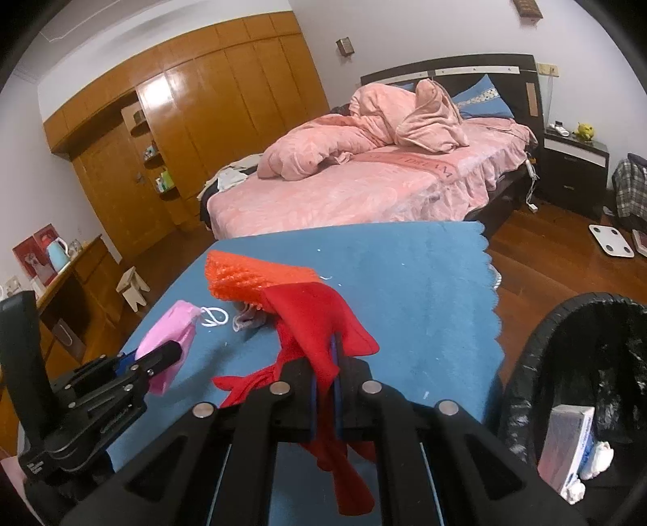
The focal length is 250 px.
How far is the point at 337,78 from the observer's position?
2532mm

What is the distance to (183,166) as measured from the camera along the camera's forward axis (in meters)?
2.433

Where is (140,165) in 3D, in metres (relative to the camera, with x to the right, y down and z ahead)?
(-2.482, -1.500, 2.431)

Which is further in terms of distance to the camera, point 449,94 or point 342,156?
point 449,94

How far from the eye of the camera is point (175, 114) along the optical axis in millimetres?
2070

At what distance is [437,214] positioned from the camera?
74.6 cm

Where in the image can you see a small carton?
(566, 449)

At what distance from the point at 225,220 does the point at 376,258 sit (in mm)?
764

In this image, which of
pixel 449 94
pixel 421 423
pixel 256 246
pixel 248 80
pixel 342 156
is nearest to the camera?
pixel 421 423

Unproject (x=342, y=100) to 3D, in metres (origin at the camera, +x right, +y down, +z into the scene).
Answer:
(0.255, -2.392, 2.761)

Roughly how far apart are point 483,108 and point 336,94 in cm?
229.6

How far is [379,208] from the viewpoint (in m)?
0.636

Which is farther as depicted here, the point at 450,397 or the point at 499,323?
the point at 499,323

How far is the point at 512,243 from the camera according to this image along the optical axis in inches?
38.07

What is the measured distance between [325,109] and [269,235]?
346.3cm

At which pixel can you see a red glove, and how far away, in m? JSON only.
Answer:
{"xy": [320, 324], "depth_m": 0.116}

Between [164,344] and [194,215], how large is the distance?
10.213ft

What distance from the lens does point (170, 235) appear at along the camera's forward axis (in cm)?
304.8

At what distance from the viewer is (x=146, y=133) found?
2.137 meters
